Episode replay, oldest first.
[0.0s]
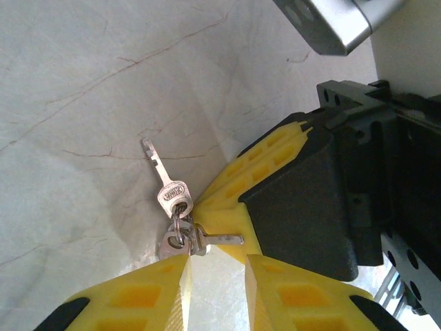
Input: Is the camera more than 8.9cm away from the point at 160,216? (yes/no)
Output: yes
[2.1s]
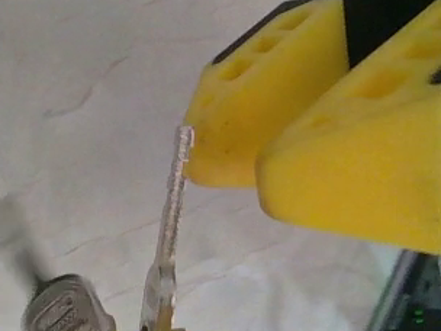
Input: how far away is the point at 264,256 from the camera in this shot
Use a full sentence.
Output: The point at 264,256 has a depth from the camera of 31.8cm.
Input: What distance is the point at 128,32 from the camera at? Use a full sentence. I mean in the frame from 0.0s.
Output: Along the camera's viewing axis, the point at 128,32 is 10.9cm out.
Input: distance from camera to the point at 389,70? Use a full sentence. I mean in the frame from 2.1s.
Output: From the lens, the point at 389,70 is about 11.6cm away.
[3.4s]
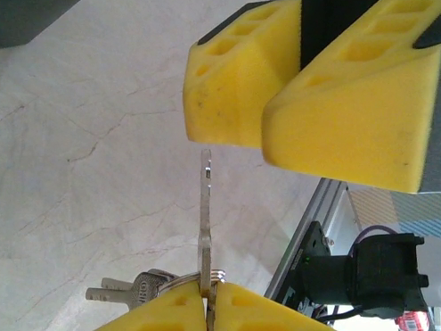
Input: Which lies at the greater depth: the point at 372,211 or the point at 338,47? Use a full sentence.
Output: In terms of distance to the camera, between the point at 372,211 and the point at 338,47 the larger belongs to the point at 372,211.
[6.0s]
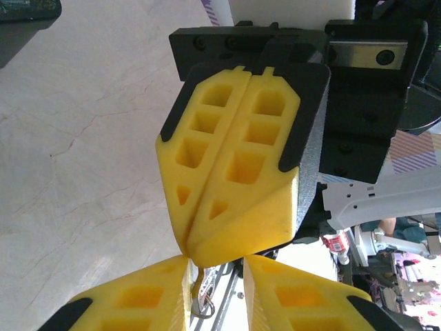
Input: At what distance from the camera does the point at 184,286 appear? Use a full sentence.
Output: The distance between the lens and the point at 184,286 is 7.2cm.
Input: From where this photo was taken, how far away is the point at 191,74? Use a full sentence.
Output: Judging by eye, the point at 191,74 is 10.3cm from the camera.
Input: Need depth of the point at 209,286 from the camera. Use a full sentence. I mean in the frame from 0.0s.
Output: Relative to the camera, the point at 209,286 sits at a depth of 13.6cm.
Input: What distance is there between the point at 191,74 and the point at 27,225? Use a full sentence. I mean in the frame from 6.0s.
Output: The estimated distance from the point at 27,225 to the point at 191,74 is 19.2cm.
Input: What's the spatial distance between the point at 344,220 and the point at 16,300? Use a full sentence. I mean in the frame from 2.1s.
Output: distance from the point at 344,220 to the point at 16,300 is roughly 12.5cm
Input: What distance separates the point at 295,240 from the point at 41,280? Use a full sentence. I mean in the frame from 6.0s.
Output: The segment joining the point at 295,240 and the point at 41,280 has a length of 34.9cm.
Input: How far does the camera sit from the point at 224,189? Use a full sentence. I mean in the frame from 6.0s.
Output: Measured from the camera, the point at 224,189 is 7.9cm away.
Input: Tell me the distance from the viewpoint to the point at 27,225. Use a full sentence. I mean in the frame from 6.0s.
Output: The point at 27,225 is at a depth of 20.9cm.
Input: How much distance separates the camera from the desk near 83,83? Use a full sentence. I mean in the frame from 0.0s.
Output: The camera sees the desk near 83,83 at a depth of 9.9cm.
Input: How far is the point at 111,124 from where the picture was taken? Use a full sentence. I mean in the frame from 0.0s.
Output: The camera is separated from the point at 111,124 by 10.5cm.
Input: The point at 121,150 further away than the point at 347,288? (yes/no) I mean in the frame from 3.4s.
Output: no
